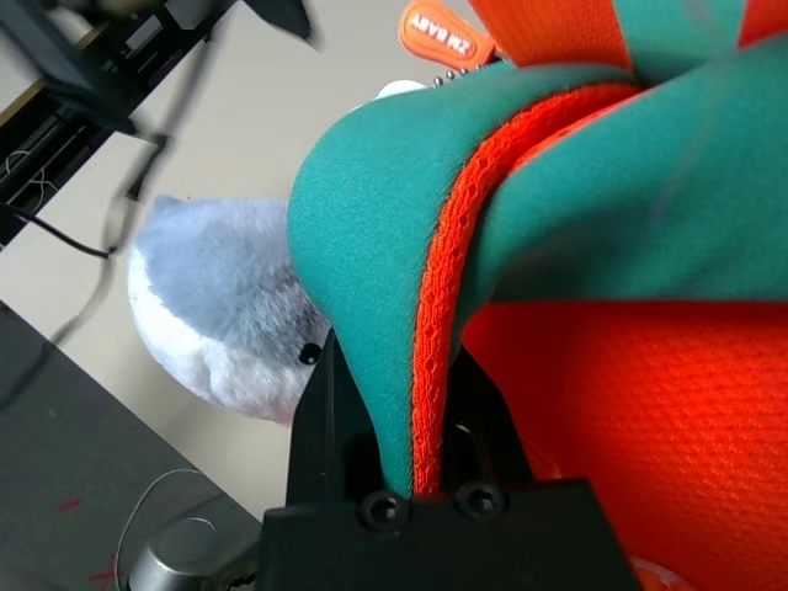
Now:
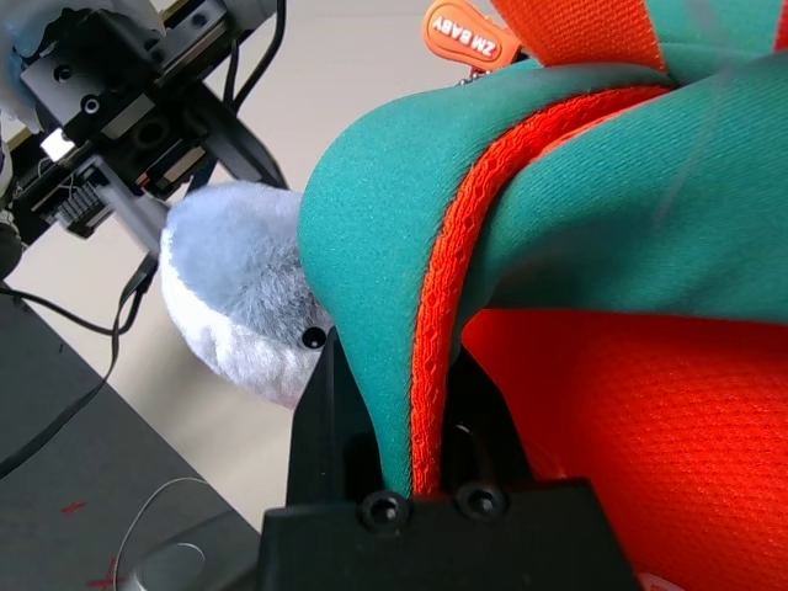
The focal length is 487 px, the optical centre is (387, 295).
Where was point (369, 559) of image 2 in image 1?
on the gripper
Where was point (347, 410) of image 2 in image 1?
on the gripper
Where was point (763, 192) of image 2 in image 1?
moved
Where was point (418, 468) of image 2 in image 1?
moved
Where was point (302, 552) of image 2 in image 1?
on the gripper
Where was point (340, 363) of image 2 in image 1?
on the gripper
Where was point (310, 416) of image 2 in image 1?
on the gripper
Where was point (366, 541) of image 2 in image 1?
on the gripper
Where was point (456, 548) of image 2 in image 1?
on the gripper
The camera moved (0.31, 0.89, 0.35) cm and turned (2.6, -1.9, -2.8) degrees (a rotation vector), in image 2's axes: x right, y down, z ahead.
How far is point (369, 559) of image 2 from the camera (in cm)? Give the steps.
In image 1: it moves with the camera, so can't triangulate
Depth by eye ≈ 6.1 cm
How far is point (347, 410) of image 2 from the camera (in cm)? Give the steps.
In image 1: it moves with the camera, so can't triangulate
Depth by eye ≈ 8.4 cm
